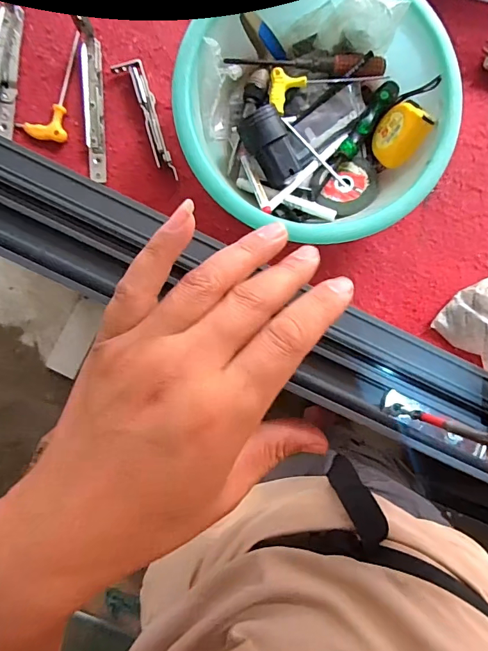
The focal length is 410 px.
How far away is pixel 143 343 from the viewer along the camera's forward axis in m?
0.188

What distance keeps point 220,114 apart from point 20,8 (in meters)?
0.301

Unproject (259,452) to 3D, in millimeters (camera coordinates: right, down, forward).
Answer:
(8, 67, 219)

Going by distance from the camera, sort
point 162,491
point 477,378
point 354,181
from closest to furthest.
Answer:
point 162,491, point 477,378, point 354,181

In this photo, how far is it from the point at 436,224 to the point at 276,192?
0.230 metres

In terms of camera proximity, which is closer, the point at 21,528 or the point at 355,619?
the point at 21,528

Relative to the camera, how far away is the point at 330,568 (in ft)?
0.946

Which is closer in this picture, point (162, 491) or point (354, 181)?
point (162, 491)

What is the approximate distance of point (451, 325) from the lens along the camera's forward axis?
0.561 meters

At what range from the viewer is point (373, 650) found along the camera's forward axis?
236 mm

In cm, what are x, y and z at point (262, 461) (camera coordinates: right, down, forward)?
(1.0, 7.2, 22.1)

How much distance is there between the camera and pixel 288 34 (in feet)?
1.786

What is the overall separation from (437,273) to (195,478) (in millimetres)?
513

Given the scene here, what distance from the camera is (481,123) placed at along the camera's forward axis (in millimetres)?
580

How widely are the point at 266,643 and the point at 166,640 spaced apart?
0.095 meters

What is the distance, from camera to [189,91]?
18.38 inches

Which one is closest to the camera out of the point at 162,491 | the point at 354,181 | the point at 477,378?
the point at 162,491

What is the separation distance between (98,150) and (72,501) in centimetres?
50.2

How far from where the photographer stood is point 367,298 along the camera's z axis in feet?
1.882

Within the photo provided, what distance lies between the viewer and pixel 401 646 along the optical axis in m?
0.234

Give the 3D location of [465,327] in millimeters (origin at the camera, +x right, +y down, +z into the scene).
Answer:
(294, 2, 551)

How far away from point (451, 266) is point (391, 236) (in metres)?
0.094

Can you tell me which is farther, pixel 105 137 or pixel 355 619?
pixel 105 137
